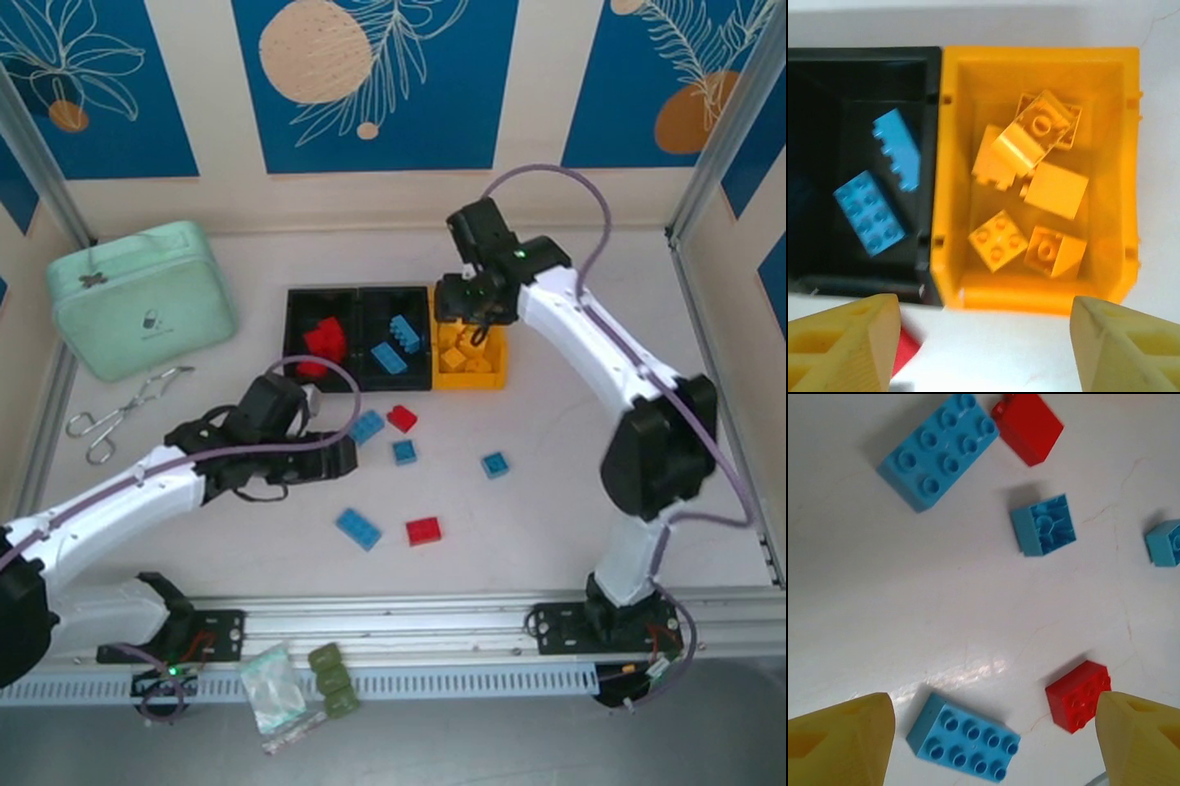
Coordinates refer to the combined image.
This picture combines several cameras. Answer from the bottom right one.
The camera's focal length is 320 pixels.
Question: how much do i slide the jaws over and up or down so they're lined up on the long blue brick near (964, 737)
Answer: left: 1.6 centimeters, down: 8.4 centimeters

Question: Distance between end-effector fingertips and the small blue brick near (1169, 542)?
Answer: 23.9 centimeters

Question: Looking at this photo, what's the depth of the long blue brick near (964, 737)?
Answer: 18.4 centimeters

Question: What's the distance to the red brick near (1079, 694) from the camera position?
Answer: 22.9 centimeters

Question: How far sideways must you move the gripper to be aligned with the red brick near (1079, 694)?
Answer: right: 6.2 centimeters

